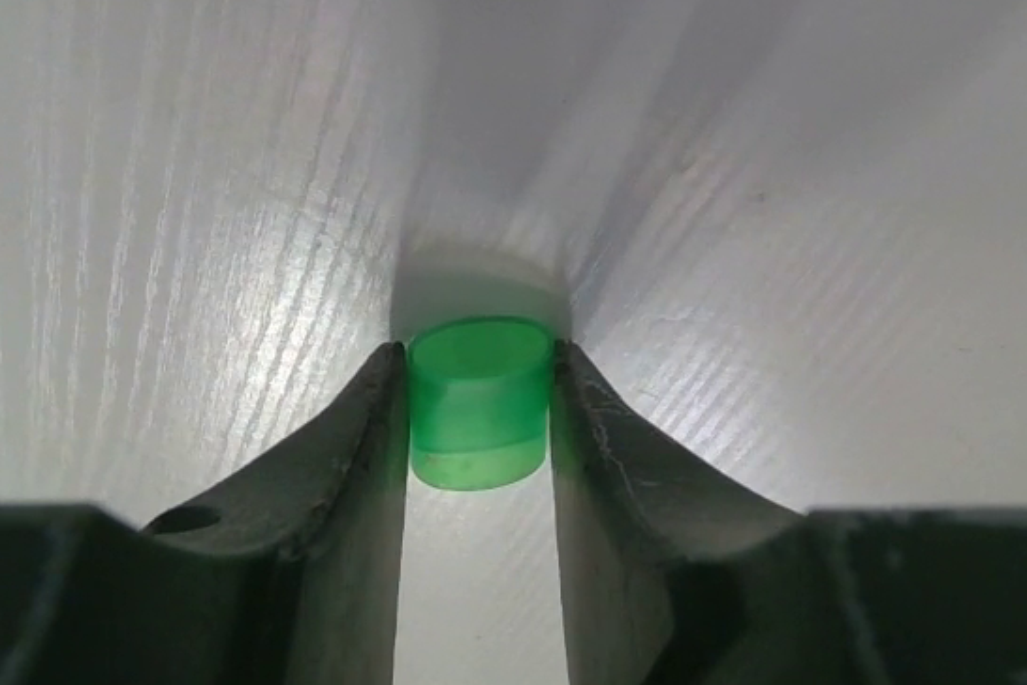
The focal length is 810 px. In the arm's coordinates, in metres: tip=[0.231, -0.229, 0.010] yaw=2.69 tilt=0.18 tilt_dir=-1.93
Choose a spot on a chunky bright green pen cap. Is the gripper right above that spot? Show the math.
Chunky bright green pen cap: pixel (476, 360)
Where the gripper would land: (480, 356)
Gap right in the image ~ 0.001 m
Gap up in the image ~ 0.008 m
Image right, in the arm's axes = (cos(yaw), sin(yaw)) = (cos(2.69), sin(2.69)) = (-0.900, 0.436)
Image up, in the arm's axes = (-sin(yaw), cos(yaw)) = (-0.436, -0.900)
Move = gap right * image right + gap up * image up = 0.001 * (-0.900, 0.436) + 0.008 * (-0.436, -0.900) = (-0.004, -0.007) m
New position = tip + move = (0.231, -0.229) + (-0.004, -0.007) = (0.227, -0.236) m
Length of the move = sqrt((-0.004)**2 + (-0.007)**2) = 0.008 m
Lined up (within 0.02 m)? 0.008 < 0.02, so yes
